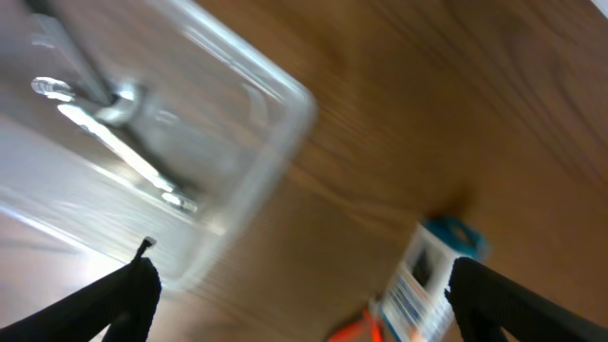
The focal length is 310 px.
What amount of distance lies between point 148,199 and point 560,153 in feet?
1.60

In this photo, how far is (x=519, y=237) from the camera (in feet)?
1.31

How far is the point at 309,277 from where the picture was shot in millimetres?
364

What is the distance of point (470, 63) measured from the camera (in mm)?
337

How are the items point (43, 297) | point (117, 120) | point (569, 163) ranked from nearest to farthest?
point (117, 120) → point (43, 297) → point (569, 163)

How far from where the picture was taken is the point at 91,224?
1.025 ft

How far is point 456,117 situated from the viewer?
1.143 ft

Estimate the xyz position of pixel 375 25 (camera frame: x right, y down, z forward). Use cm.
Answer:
(7.6, -14.7, 31.3)

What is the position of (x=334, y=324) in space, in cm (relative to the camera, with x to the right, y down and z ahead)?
(4.2, 19.4, 38.4)

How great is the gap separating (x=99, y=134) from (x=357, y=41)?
0.890ft

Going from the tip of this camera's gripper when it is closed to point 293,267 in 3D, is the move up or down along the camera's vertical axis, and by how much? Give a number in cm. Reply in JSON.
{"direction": "down", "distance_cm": 7.9}

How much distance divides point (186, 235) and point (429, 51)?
32.6 cm

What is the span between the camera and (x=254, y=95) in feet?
1.01

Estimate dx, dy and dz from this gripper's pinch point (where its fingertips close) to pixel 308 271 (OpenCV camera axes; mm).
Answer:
(9, 85, 268)

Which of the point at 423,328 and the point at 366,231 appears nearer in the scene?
the point at 423,328

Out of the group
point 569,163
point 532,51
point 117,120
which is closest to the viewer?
point 117,120

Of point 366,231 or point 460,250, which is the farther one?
point 366,231

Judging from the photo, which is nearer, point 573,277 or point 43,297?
point 43,297

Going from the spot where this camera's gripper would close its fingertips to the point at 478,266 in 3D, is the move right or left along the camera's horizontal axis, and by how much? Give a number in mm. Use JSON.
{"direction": "right", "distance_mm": 49}

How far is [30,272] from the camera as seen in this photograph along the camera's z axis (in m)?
0.31

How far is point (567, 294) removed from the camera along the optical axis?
43.3 centimetres

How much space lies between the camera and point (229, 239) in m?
0.34

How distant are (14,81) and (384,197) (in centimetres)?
37.9

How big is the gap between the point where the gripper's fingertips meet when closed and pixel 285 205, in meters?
0.25

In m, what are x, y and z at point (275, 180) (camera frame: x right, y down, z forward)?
(-0.028, 0.011, 0.332)

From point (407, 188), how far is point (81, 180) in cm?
34.5

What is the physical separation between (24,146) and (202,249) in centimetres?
19.4
